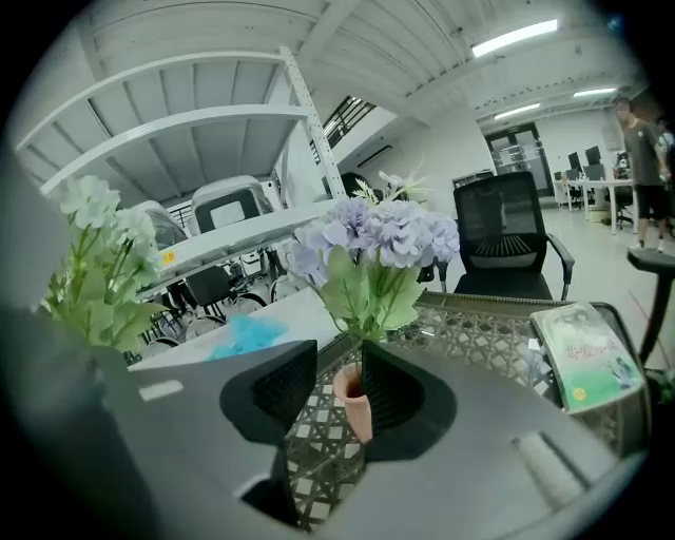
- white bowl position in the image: Not in frame
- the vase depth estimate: 4.6 inches
